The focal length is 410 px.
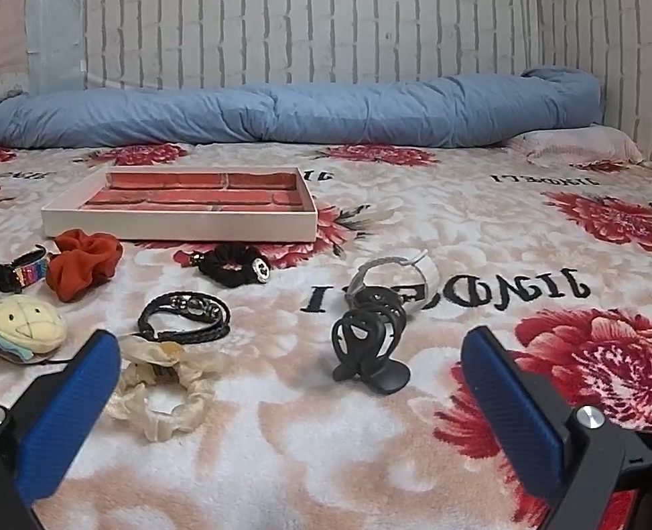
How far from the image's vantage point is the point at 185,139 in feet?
3.362

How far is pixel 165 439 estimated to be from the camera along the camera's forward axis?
0.177 meters

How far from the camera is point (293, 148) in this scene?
99.0cm

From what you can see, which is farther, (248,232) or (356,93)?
(356,93)

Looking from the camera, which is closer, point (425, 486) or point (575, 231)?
point (425, 486)

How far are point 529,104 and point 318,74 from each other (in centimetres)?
75.7

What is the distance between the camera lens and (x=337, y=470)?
17.7cm

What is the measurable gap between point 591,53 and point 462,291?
1253 millimetres

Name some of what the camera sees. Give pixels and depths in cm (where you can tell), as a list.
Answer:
- black tie (23, 275)
- braided black bracelet (184, 317)
- watch (395, 272)
- rolled blue quilt (288, 111): 102.8 cm
- shallow tray (181, 228): 43.2 cm
- plush clip (27, 325): 21.2 cm

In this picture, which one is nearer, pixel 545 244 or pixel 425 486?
pixel 425 486

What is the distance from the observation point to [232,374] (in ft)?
0.776

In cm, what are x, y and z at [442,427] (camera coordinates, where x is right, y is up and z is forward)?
(6.2, -8.7, 20.2)

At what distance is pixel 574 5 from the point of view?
1.054 meters

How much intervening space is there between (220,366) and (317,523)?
0.356ft

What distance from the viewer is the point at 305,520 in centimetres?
14.9

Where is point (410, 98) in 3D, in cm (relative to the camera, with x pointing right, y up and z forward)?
(24.2, 45.3, 106.5)

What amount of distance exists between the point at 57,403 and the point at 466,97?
1.166 m

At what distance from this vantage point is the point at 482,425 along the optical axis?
20.0 centimetres
